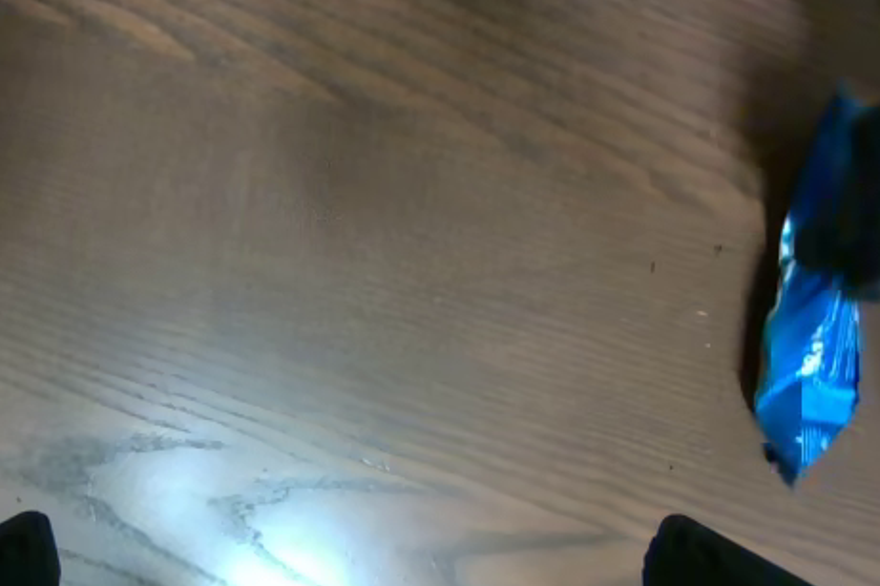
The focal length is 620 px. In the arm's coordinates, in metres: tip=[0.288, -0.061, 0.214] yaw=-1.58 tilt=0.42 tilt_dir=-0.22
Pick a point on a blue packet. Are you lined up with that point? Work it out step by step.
Blue packet: at (812, 329)
Going straight down, the gripper lands at: (305, 373)
Error right in the image: about 0.249 m
Error up in the image: about 0.026 m
Image right, in the arm's axes = (cos(yaw), sin(yaw)) = (cos(-1.58), sin(-1.58)) = (-0.009, -1.000)
Image up, in the arm's axes = (-sin(yaw), cos(yaw)) = (1.000, -0.009)
Move = error right * image right + error up * image up = 0.249 * (-0.009, -1.000) + 0.026 * (1.000, -0.009) = (0.024, -0.249) m
Target = tip + move = (0.288, -0.061) + (0.024, -0.249) = (0.312, -0.310) m
Distance to move = sqrt(0.024^2 + (-0.249)^2) = 0.250 m
Lined up (within 0.02 m)? 0.250 >= 0.02, so no
